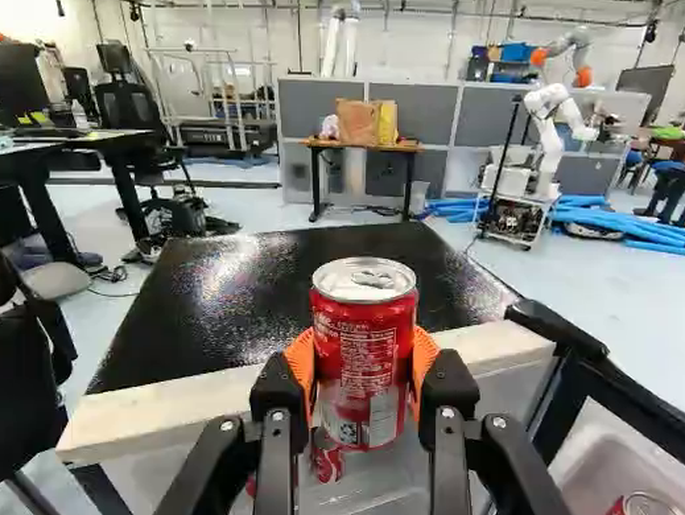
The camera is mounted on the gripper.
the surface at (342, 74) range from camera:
140.8 inches
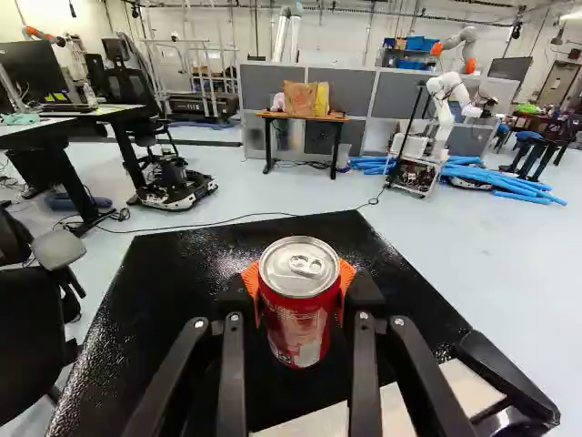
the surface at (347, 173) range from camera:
120.6 inches
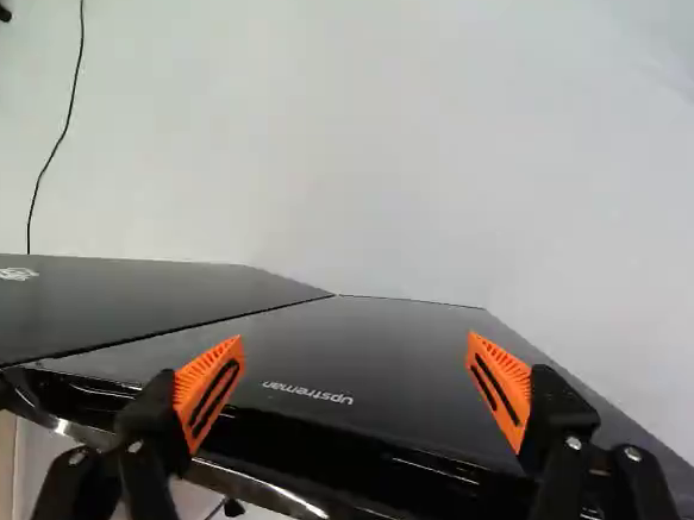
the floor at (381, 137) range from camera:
38.1 inches
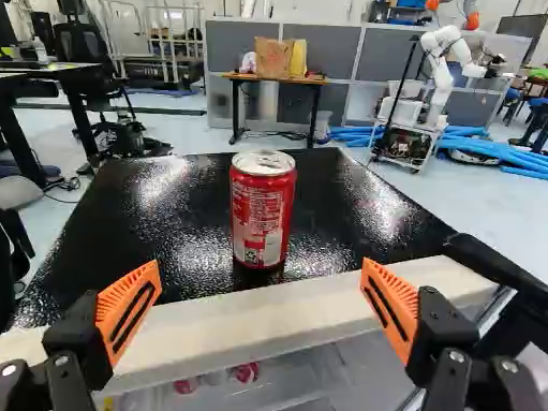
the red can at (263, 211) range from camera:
8.3 inches
